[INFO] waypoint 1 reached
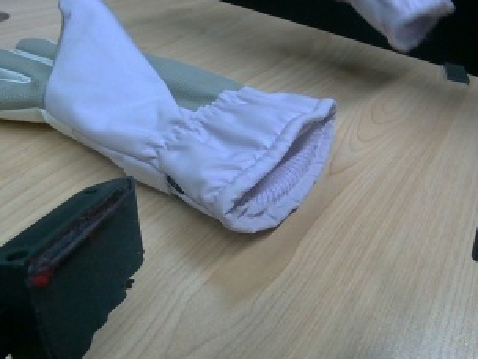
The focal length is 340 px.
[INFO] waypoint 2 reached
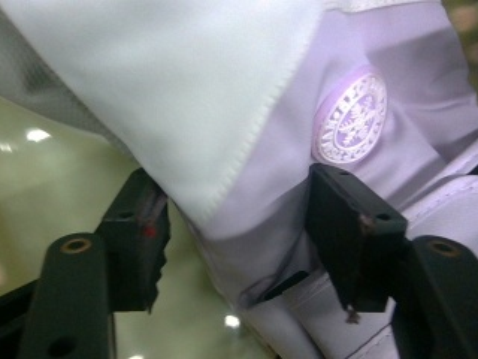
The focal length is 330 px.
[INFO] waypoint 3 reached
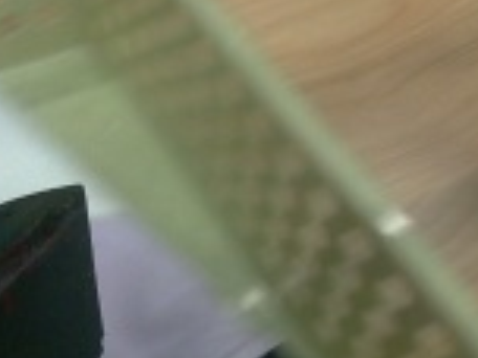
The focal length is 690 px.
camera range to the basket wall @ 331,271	18.6 centimetres.
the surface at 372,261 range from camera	16.3 centimetres.
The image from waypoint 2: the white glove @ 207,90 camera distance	6.5 centimetres.
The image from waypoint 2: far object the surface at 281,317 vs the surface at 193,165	The surface at 281,317.
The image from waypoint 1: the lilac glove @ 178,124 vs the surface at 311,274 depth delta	3.0 centimetres.
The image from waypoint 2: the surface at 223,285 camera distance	9.4 centimetres.
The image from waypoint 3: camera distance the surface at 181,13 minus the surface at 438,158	-6.5 centimetres.
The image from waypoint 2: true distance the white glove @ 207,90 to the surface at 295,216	4.1 centimetres.
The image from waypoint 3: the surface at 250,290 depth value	23.2 centimetres.
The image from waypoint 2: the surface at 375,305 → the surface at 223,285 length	4.1 centimetres.
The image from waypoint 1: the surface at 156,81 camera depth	19.7 centimetres.
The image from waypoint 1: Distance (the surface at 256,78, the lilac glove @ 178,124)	14.1 centimetres.
